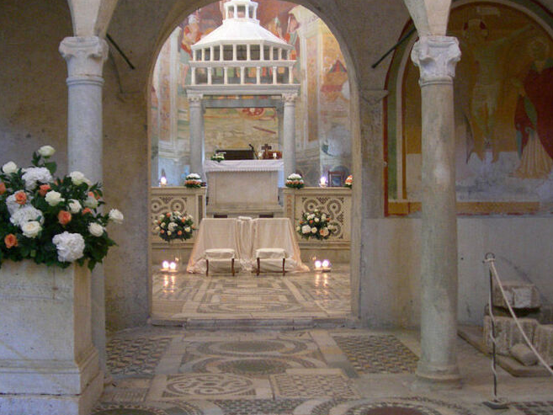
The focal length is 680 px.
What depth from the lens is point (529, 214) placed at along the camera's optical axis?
953 centimetres

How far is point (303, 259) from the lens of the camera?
1783 centimetres

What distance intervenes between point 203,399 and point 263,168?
40.4 feet

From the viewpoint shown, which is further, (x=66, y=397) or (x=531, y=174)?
(x=531, y=174)

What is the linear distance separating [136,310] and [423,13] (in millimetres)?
5544

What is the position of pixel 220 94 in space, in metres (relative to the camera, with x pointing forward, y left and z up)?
(24.37, 2.02, 4.04)

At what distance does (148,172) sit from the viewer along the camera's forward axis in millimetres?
9556

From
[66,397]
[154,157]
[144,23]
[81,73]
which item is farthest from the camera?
[154,157]

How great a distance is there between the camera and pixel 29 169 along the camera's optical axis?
5502mm

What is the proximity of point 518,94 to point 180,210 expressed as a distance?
10020 mm

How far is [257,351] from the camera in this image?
792 centimetres

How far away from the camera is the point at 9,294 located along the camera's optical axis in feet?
17.3

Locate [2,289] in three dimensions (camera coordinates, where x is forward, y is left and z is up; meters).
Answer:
(5.26, 2.14, -0.65)

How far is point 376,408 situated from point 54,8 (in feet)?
22.7

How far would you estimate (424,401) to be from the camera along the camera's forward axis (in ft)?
19.3

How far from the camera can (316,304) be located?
432 inches

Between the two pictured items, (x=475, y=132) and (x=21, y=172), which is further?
(x=475, y=132)

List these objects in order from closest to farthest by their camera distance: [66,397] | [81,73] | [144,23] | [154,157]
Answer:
[66,397]
[81,73]
[144,23]
[154,157]

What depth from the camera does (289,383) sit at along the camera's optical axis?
21.3ft

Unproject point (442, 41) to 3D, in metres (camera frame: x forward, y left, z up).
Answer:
(6.39, -1.54, 1.54)

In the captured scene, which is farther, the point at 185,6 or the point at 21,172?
the point at 185,6

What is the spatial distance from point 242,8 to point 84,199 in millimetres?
22888

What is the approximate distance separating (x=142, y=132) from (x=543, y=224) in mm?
5683
